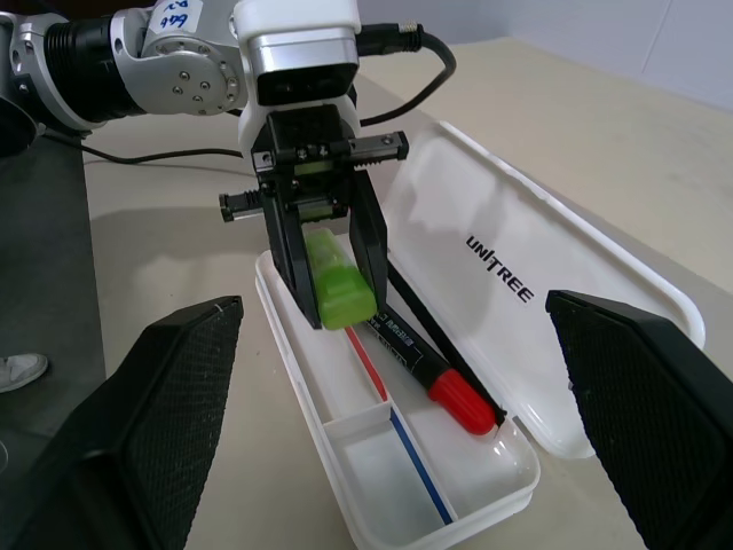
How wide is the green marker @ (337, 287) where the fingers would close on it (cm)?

2.1 centimetres

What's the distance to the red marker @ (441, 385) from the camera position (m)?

0.224 metres

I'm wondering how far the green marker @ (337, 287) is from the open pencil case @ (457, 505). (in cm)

10.9 centimetres

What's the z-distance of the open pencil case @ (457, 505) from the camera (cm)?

19.7 centimetres

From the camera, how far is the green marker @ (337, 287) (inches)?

7.7 inches

